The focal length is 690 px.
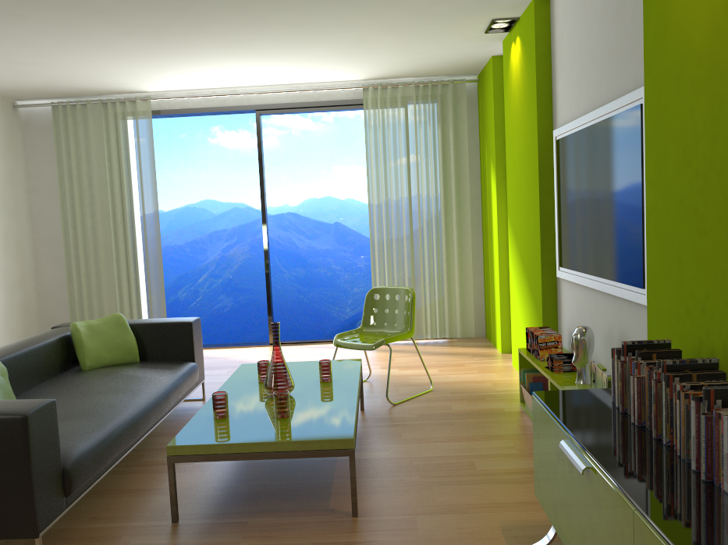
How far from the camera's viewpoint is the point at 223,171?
13037 millimetres

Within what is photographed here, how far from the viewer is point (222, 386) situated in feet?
13.2

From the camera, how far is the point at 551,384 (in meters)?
3.73

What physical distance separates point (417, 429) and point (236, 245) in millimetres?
9553

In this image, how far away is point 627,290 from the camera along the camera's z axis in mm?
3220

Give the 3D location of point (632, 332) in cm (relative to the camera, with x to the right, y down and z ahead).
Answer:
(126, 28, 327)

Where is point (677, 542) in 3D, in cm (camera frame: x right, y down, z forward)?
(65, 56, 143)

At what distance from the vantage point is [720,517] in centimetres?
154

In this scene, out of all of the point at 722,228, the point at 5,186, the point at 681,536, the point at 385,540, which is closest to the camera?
the point at 681,536

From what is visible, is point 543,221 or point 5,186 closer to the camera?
point 543,221

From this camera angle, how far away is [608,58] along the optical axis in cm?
344

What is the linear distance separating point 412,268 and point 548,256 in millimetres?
2499

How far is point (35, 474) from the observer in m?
2.57

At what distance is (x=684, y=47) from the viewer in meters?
2.38

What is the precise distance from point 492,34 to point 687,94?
321cm

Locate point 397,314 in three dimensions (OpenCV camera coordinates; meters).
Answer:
(0.25, 0.31, 5.15)

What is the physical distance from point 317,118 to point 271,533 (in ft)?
36.3

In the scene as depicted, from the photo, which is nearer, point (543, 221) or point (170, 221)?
point (543, 221)

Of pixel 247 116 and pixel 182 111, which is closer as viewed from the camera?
pixel 182 111

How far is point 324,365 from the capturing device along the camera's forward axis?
3.99 metres

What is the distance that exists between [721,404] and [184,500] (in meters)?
2.41

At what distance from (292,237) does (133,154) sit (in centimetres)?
644

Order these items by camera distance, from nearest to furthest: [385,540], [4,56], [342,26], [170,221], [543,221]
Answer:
[385,540], [543,221], [342,26], [4,56], [170,221]
